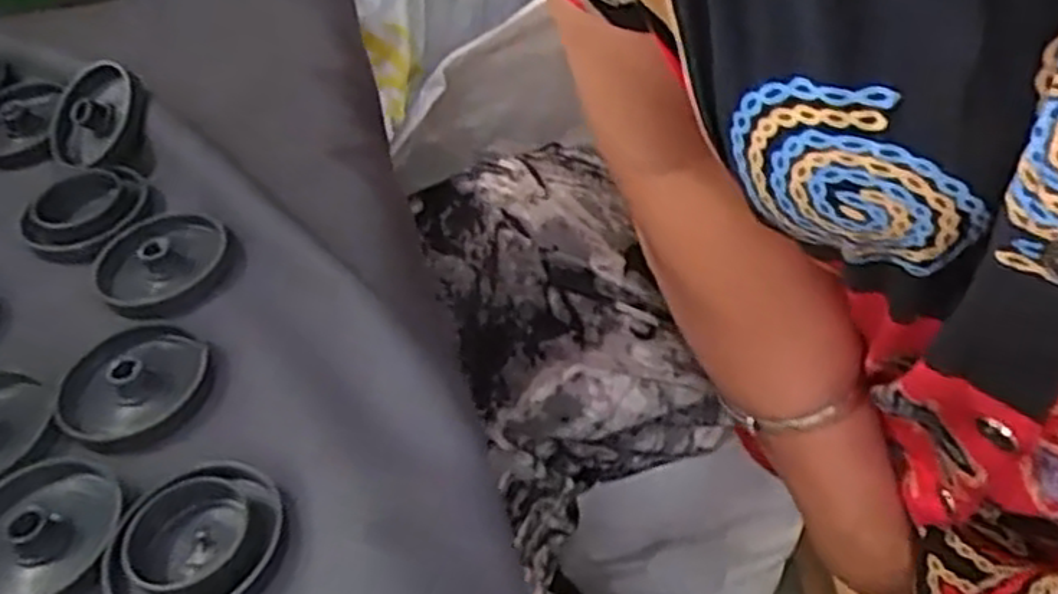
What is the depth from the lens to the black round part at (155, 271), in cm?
23.8
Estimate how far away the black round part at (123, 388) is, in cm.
21.0
